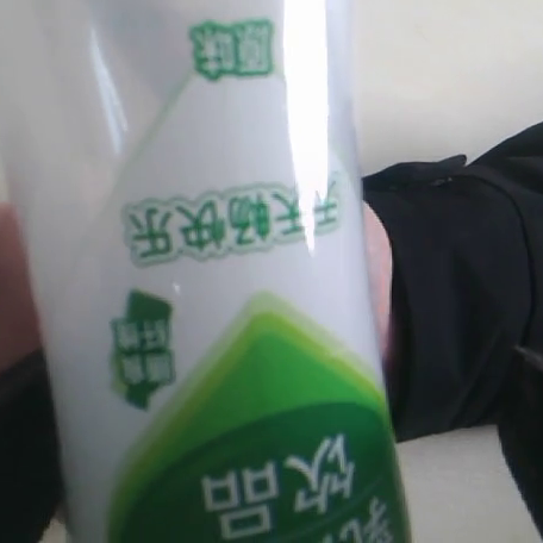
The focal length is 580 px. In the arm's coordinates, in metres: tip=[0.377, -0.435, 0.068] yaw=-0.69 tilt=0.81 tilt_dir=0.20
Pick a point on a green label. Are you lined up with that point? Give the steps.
Green label: pixel (307, 412)
Where the gripper would land, going straight down: (153, 382)
Offset right in the picture ~ -0.022 m, after correcting for the viewing angle (in raw pixels, the point is right of the landing spot)
Offset up in the picture ~ -0.004 m
Picture right, in the arm's axes = (cos(yaw), sin(yaw)) = (cos(-0.69), sin(-0.69)) = (0.771, -0.637)
Picture up, in the arm's axes = (-sin(yaw), cos(yaw)) = (0.637, 0.771)
Move = offset right * picture right + offset up * picture up = -0.022 * (0.771, -0.637) + (-0.004) * (0.637, 0.771) = (-0.020, 0.011) m
New position = tip + move = (0.377, -0.435) + (-0.020, 0.011) = (0.357, -0.424) m
Length of the move = sqrt((-0.020)**2 + 0.011**2) = 0.023 m
Lined up (within 0.02 m)? 0.023 >= 0.02, so no
